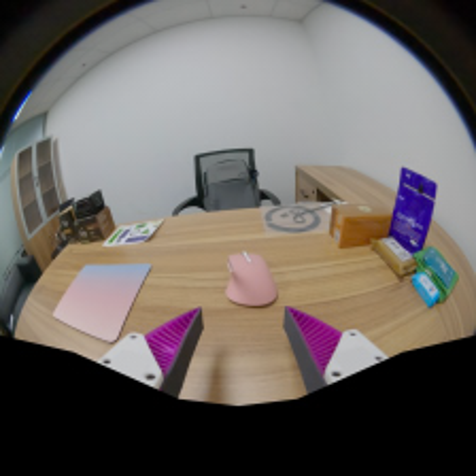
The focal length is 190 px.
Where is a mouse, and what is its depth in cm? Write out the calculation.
Pixel: (251, 283)
Edge pixels: (230, 278), (270, 278)
Apparent size = 270 - 230 = 40 px
Actual size ≈ 6.4 cm
Distance from the camera = focal length · actual size / apparent size = 190 · 6.4 / 40 = 30.4 cm
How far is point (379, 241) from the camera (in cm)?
31.9
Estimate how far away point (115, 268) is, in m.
0.378
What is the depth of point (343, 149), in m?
1.237
